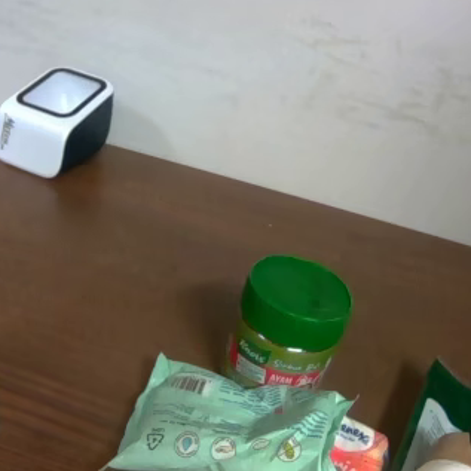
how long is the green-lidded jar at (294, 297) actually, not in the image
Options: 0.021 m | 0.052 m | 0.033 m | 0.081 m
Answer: 0.081 m
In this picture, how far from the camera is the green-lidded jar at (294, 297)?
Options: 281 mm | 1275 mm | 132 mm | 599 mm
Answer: 281 mm
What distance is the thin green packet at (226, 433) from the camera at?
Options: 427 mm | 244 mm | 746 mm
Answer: 244 mm
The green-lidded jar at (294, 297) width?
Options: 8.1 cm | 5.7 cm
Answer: 5.7 cm
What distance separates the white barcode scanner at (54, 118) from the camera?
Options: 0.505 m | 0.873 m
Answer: 0.505 m
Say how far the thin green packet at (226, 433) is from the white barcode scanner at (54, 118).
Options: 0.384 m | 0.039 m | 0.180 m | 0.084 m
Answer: 0.384 m
